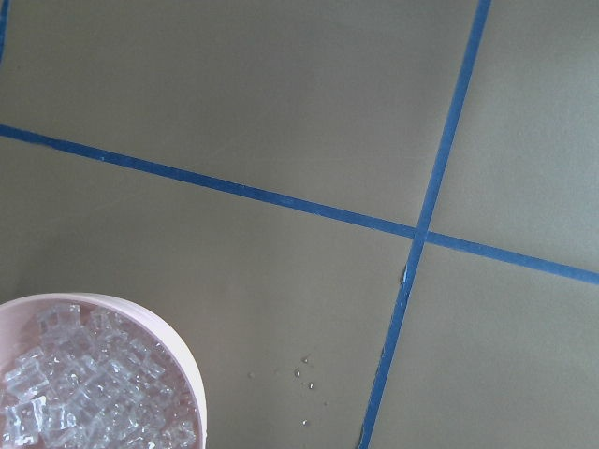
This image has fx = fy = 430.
the point at 436,32 depth (from camera) = 37 centimeters.
the point at 33,258 depth from viewpoint = 39 centimeters.
the point at 474,301 distance from lens = 39 centimeters.
the point at 518,190 distance from lens = 38 centimeters.
